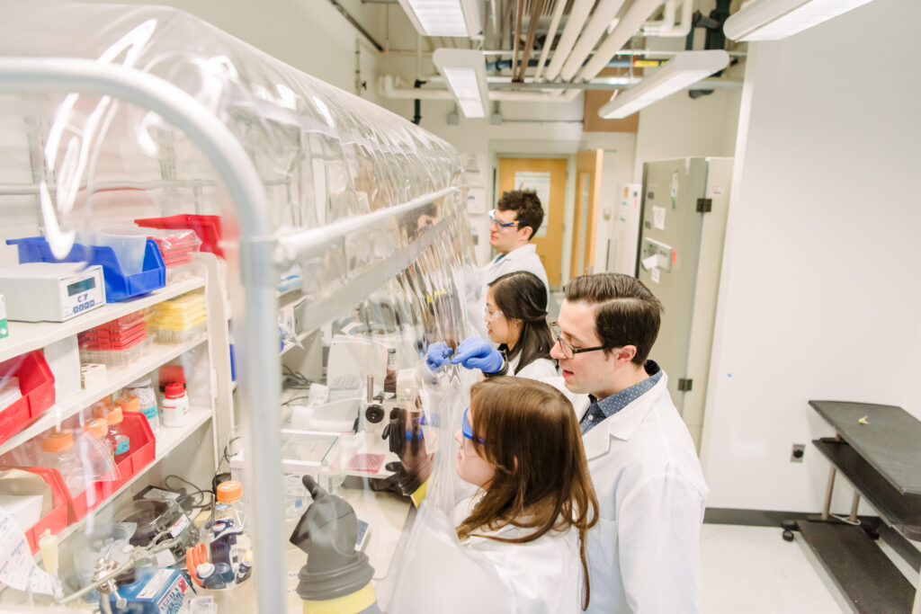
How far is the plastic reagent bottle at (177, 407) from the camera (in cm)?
173.1
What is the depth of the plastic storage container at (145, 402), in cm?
164.7
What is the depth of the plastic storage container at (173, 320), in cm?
172.4
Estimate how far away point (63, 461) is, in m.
1.330
